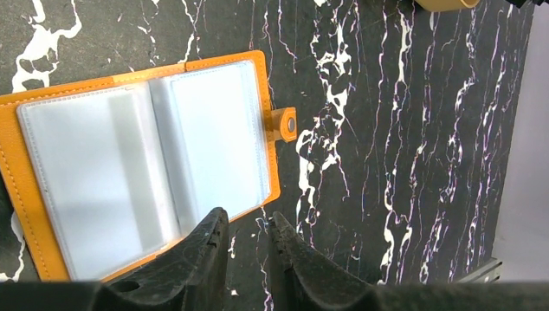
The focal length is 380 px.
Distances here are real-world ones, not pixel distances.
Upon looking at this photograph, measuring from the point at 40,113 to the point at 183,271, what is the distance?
0.395 ft

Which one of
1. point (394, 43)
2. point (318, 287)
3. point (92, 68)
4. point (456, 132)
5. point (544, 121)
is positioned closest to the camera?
point (318, 287)

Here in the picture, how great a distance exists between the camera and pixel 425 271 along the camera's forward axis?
494mm

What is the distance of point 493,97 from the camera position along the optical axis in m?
0.570

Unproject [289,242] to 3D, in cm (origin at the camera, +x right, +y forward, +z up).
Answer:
(0.4, 10.3, -2.4)

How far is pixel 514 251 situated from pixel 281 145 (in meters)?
0.622

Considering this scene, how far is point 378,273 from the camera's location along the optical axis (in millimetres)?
407

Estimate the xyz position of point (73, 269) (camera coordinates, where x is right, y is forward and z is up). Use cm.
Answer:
(-9.9, 17.5, -5.6)

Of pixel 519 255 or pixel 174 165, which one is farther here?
pixel 519 255

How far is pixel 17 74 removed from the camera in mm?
157

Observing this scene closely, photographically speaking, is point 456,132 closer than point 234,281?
No

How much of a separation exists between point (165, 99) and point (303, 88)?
0.393 ft

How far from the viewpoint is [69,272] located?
0.576 feet

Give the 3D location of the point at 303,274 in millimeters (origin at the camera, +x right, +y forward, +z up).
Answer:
(6, 80, -26)

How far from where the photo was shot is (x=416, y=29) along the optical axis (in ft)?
1.270

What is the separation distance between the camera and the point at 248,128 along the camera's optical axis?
0.776ft

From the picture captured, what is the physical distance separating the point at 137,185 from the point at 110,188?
14 mm

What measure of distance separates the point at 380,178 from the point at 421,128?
89 millimetres

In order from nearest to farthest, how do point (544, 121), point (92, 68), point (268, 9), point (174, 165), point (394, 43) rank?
point (92, 68) < point (174, 165) < point (268, 9) < point (394, 43) < point (544, 121)

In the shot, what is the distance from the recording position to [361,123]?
343 mm

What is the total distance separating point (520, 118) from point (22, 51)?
0.748 m

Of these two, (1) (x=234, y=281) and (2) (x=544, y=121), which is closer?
(1) (x=234, y=281)

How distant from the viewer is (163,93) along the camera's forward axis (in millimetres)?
195
